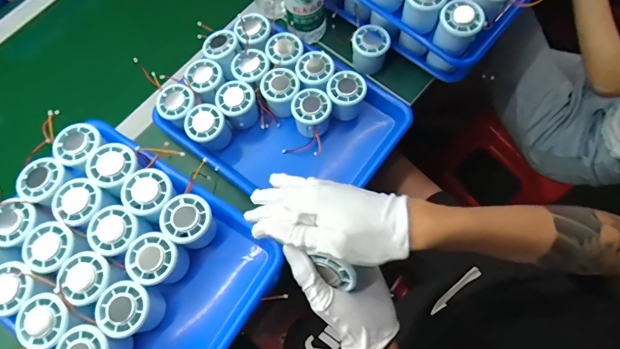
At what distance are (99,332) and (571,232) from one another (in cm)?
47.4

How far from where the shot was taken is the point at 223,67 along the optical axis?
1.871ft

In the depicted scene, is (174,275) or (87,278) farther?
(174,275)

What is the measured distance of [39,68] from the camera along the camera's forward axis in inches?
32.83

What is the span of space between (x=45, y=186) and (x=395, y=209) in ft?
1.343

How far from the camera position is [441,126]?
1.096 m

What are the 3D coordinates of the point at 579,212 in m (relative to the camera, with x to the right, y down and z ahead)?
(0.252, 0.036, 0.353)

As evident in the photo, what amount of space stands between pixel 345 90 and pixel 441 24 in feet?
0.511

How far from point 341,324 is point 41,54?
881 mm

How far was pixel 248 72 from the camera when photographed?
0.559m

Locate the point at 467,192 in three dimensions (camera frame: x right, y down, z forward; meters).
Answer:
(0.482, 0.054, 1.156)

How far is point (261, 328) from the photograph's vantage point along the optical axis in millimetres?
644

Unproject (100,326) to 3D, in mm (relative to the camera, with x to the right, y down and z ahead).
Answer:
(-222, 161, 398)

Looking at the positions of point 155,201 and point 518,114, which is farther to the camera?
point 518,114

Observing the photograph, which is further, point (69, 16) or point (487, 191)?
point (487, 191)

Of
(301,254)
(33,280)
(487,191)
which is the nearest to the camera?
(301,254)

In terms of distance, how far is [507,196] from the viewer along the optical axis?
1050 mm

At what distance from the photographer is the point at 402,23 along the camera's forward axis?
546 mm

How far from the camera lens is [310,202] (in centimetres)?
32.4

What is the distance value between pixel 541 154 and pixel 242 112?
63.5 cm

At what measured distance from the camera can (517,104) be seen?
791 mm

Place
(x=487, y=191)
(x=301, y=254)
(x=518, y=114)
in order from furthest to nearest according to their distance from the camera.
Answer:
1. (x=487, y=191)
2. (x=518, y=114)
3. (x=301, y=254)

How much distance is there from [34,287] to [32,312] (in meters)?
0.026
